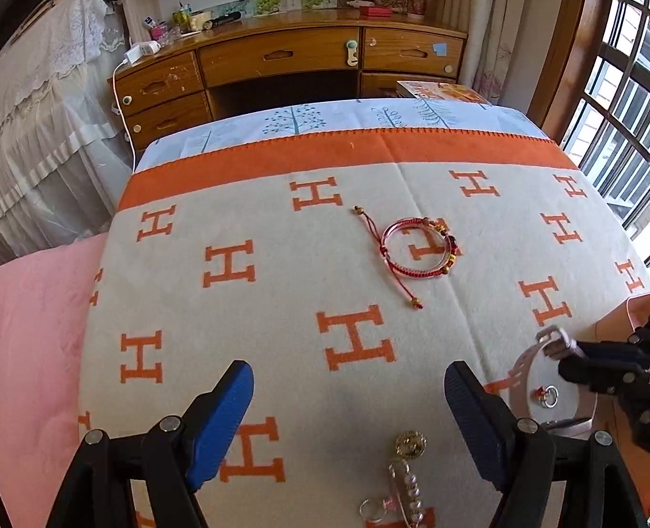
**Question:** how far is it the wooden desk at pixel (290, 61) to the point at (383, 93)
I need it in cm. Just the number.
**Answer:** 31.9

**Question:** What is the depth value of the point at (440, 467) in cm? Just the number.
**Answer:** 14.2

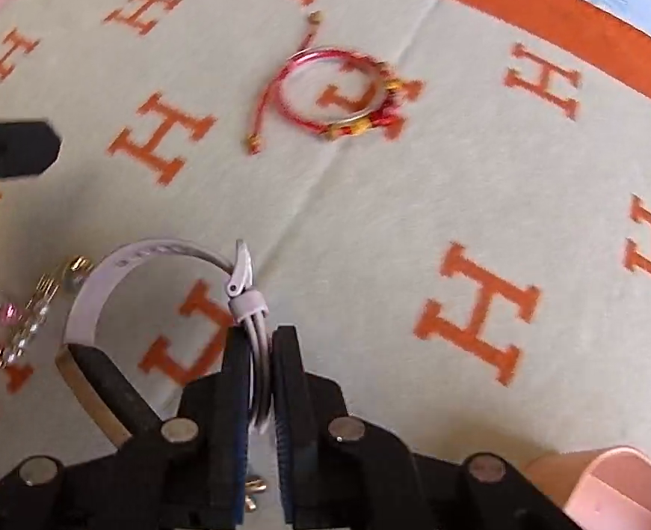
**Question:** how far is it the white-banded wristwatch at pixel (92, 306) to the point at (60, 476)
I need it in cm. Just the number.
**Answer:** 9.2

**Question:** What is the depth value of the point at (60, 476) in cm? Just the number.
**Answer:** 5.9

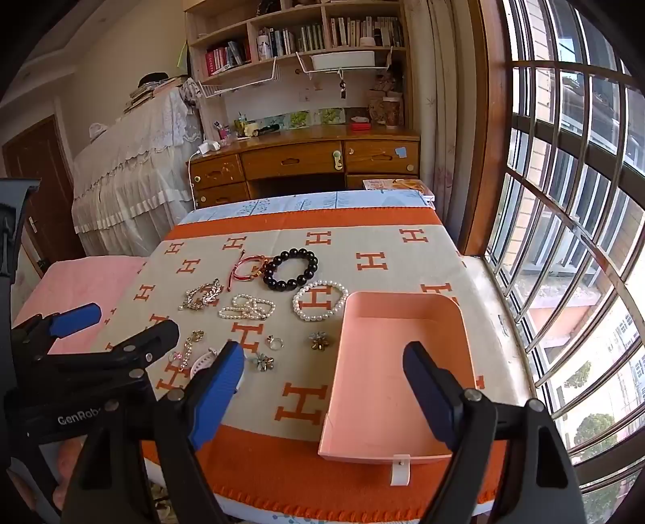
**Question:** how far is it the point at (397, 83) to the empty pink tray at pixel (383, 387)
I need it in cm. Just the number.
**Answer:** 148.1

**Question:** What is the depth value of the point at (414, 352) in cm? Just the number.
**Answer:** 10.0

